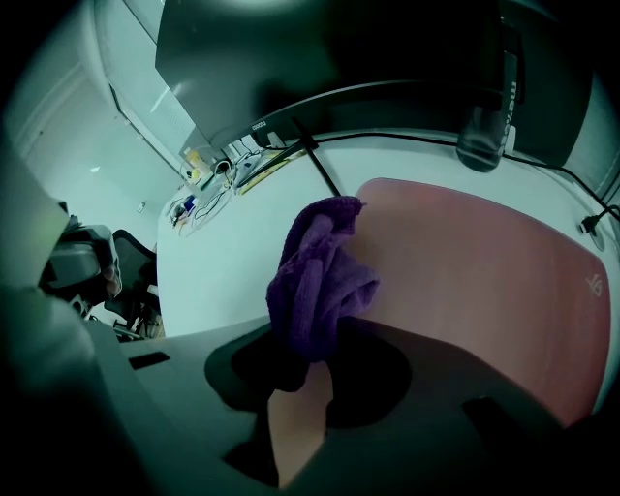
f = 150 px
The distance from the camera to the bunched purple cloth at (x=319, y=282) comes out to 85 millimeters.
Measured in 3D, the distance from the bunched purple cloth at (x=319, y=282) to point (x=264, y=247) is 140 millimeters.
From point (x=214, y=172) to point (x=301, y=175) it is 393 millimeters.
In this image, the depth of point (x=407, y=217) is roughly 140 millimeters.
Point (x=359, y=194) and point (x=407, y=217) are 70 millimeters apart.
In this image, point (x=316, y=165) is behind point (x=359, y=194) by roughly 47 millimeters.
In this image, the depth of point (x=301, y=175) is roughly 266 millimeters.
